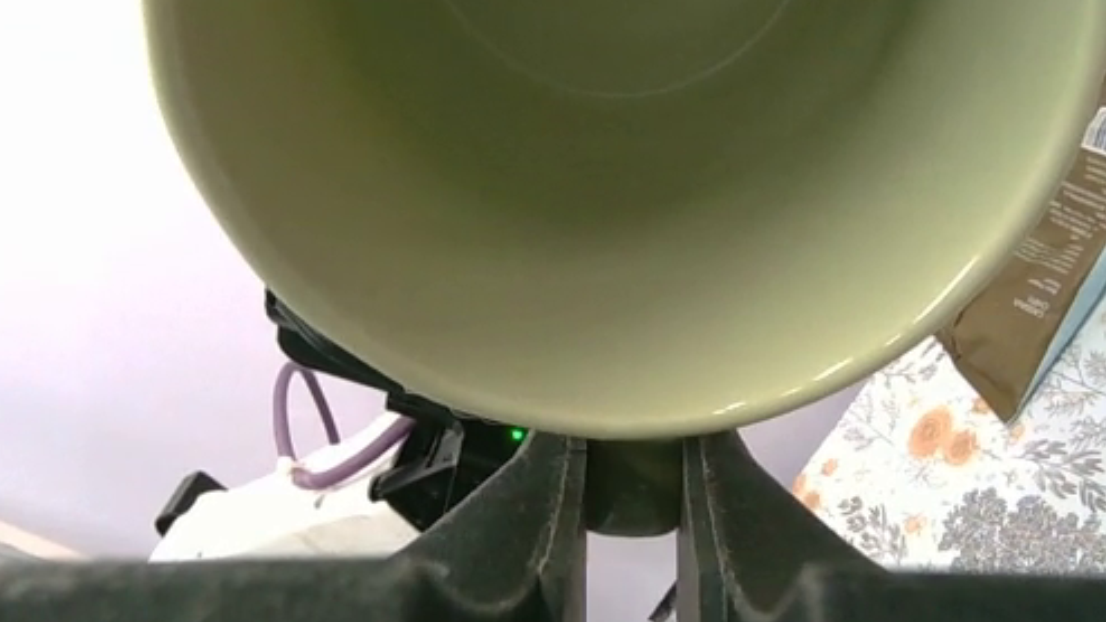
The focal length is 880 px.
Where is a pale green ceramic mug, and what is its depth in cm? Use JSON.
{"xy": [628, 83], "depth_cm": 16.3}
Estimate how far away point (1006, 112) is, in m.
0.096
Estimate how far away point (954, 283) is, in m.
0.093
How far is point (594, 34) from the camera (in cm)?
16.0
